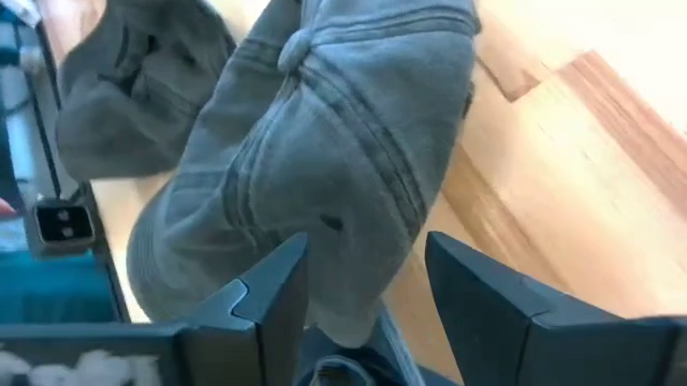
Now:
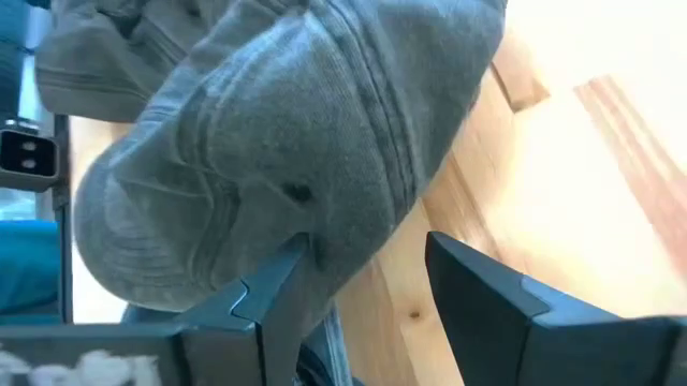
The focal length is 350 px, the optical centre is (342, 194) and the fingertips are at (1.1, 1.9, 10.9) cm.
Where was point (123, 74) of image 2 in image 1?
[140, 134]
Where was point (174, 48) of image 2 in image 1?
[180, 100]
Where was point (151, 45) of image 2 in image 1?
[157, 98]
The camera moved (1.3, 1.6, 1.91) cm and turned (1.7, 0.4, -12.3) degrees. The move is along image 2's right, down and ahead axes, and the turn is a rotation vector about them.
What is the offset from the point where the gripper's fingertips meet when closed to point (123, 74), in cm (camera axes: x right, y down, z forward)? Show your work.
Same point in image 1: (140, 134)
Lens distortion: small
Without the rotation = (140, 134) rotated by (-1.7, -0.4, 12.3) degrees = (154, 103)
Disparity in x = 154 - 123 = 31 px
Pixels from centre = 154 - 342 = -188 px
Depth = (focal length * move right - pixels from centre * move ahead) / disparity = (350 * 1.3 - (-188) * 1.91) / 31 = (455 - (-359.08)) / 31 = 814.08 / 31 = 26.3 cm
Right of the camera: about -16.6 cm
Down from the camera: about -9.1 cm
From the fingertips = (right, down, depth) - fingertips = (-16.6, -9.1, 26.3) - (1.1, 1.9, 10.9) = (-17.7, -11.0, 15.4) cm
Between the fingers? no
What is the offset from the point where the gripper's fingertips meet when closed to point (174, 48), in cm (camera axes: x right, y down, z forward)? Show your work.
Same point in image 1: (180, 100)
Lens distortion: small
Without the rotation = (180, 100) rotated by (-1.7, -0.4, 12.3) degrees = (201, 78)
Disparity in y = 78 - 48 = 30 px
Pixels from centre = 78 - 194 = -116 px
Depth = (focal length * move down - pixels from centre * move ahead) / disparity = (350 * 1.6 - (-116) * 1.91) / 30 = (560 - (-221.56)) / 30 = 781.56 / 30 = 26.1 cm
Right of the camera: about -12.7 cm
Down from the camera: about -11.0 cm
From the fingertips = (right, down, depth) - fingertips = (-12.7, -11.0, 26.1) - (1.1, 1.9, 10.9) = (-13.8, -12.9, 15.2) cm
Between the fingers? no
